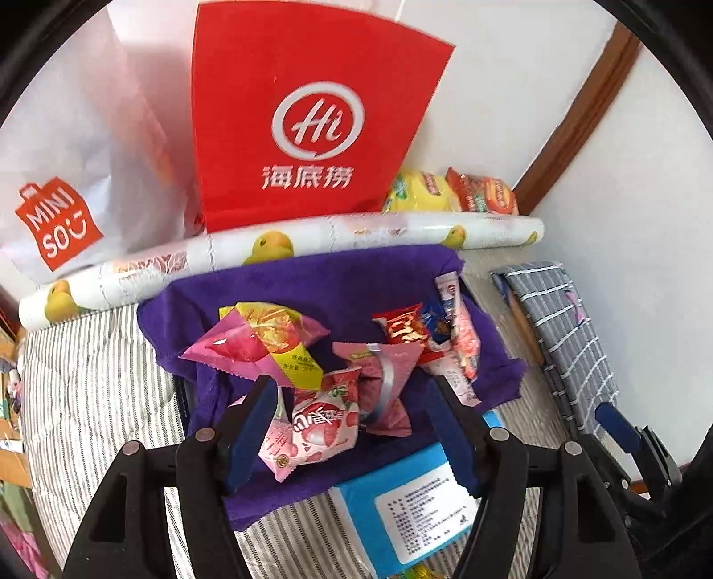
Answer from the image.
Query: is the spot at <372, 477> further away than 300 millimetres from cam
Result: No
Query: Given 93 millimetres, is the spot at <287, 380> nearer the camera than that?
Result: No
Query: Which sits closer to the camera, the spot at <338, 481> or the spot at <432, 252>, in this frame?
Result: The spot at <338, 481>
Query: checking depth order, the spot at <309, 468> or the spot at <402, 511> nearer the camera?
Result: The spot at <402, 511>
